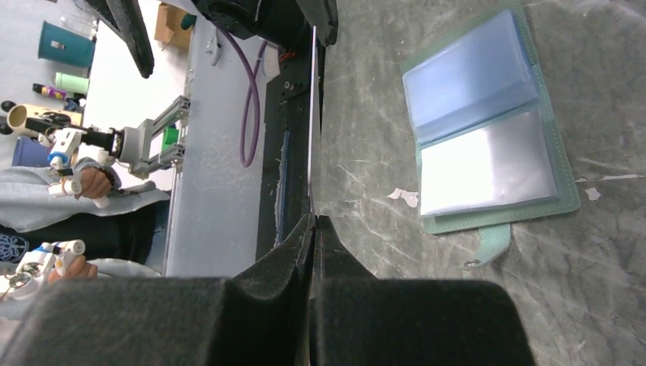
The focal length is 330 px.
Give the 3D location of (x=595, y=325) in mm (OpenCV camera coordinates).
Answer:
(148, 80, 182)

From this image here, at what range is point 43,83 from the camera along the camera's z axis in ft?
7.247

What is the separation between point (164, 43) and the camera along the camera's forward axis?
2546 mm

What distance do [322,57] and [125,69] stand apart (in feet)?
8.315

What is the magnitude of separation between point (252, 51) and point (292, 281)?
55.9 cm

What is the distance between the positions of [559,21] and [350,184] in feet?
0.704

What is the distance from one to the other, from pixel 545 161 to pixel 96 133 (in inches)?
43.83

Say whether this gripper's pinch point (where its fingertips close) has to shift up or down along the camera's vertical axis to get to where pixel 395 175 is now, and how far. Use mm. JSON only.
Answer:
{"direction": "up", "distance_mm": 24}

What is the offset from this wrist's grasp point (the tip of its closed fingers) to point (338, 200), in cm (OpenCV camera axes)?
(1.6, 0.2, 20.6)

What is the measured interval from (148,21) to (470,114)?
118.51 inches

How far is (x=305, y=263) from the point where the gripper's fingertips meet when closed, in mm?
60

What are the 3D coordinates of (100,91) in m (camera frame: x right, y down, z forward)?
(-1.579, -0.617, 2.258)

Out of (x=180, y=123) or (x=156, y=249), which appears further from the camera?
(x=156, y=249)

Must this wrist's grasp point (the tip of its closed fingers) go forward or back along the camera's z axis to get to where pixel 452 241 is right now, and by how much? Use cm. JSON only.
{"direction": "forward", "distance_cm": 10.3}

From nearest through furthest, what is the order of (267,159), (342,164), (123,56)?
1. (342,164)
2. (267,159)
3. (123,56)

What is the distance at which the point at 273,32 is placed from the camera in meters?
0.417

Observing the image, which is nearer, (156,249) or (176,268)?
(176,268)

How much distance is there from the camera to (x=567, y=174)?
0.658 ft

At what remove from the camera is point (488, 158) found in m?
0.230

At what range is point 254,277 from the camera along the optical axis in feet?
0.254

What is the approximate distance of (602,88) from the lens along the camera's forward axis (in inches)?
7.67

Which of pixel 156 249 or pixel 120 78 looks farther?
pixel 120 78

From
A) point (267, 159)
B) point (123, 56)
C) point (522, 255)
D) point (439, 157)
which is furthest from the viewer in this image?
point (123, 56)

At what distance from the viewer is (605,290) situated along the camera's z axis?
0.594ft

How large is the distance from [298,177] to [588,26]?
12.05 inches

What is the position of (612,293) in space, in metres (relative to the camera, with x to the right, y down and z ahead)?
(0.155, 0.061, 0.179)

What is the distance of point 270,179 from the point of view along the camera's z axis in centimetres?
46.0
